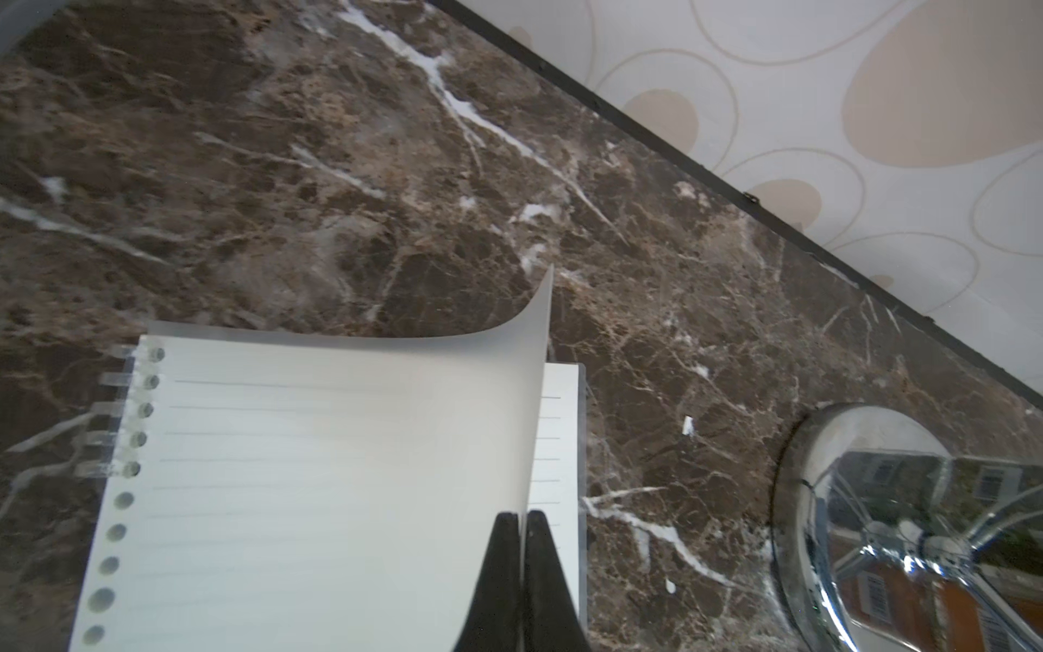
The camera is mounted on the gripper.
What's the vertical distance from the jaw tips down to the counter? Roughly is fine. The drop is 7 cm.
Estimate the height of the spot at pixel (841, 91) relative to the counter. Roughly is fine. Its height is 6 cm.
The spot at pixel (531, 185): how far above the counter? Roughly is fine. Its height is 0 cm.
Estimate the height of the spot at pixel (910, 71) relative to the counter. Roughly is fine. Its height is 8 cm.
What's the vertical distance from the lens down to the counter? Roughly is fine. The camera is at 17 cm.
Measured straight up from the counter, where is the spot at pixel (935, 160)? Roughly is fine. It's 6 cm up.
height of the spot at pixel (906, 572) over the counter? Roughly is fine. It's 2 cm up.
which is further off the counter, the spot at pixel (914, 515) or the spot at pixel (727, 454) The spot at pixel (914, 515) is higher.
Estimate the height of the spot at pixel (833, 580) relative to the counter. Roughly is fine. Its height is 2 cm.
